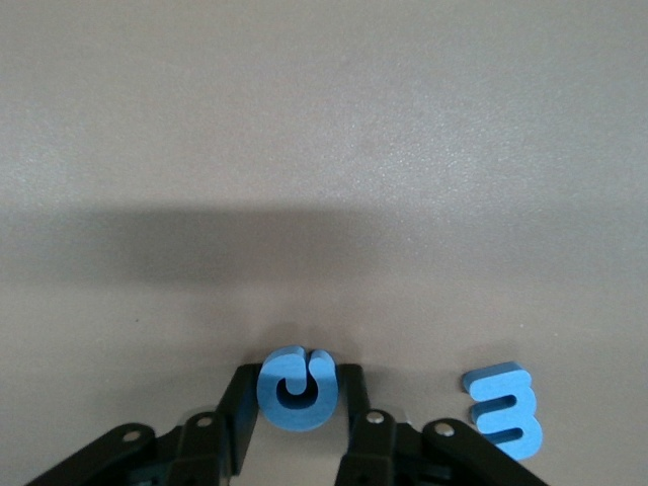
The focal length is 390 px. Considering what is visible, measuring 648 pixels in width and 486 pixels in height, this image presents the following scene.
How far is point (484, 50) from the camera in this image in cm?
14.0

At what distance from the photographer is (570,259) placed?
149mm

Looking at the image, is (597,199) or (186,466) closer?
(186,466)

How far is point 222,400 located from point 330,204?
78 mm

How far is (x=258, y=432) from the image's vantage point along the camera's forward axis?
156mm

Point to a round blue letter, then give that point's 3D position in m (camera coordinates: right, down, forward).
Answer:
(298, 390), at (-0.010, 0.054, 0.145)

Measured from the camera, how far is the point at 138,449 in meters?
0.10

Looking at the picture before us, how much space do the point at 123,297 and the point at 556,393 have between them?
0.17 meters

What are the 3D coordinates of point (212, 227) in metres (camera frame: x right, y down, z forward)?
(-0.043, -0.007, 0.147)

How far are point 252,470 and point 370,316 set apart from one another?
80 mm

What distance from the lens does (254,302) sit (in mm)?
150

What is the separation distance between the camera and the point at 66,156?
0.473 ft

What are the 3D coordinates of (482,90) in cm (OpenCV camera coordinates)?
(5.7, -5.6, 14.2)

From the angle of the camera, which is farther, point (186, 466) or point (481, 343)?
point (481, 343)

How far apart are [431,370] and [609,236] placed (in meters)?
0.09

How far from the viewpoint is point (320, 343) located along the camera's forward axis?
152 millimetres

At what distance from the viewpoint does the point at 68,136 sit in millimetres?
143
